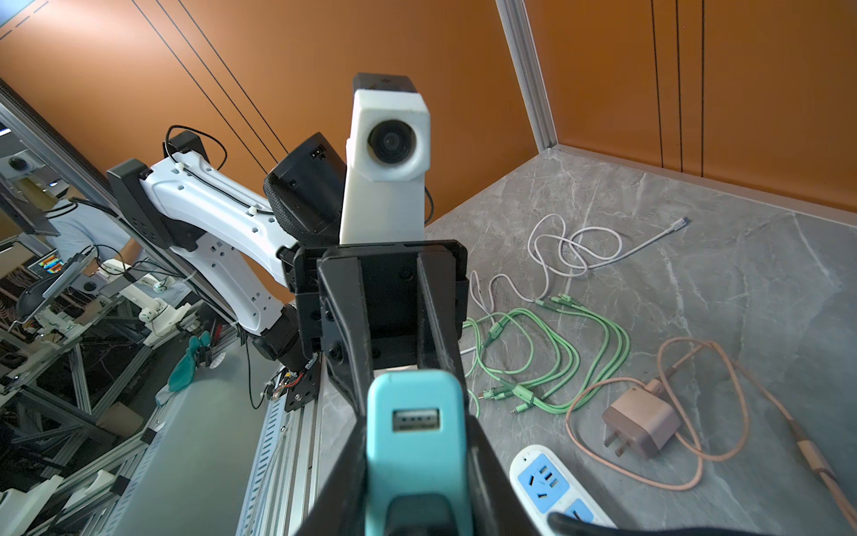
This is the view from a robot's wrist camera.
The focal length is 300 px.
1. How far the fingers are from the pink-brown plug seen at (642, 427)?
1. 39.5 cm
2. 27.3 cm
2. 27.3 cm
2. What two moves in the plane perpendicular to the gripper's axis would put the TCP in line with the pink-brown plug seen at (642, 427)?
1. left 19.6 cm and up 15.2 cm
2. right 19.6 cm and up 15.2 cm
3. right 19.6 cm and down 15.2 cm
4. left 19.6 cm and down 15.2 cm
3. right 19.6 cm and down 15.2 cm
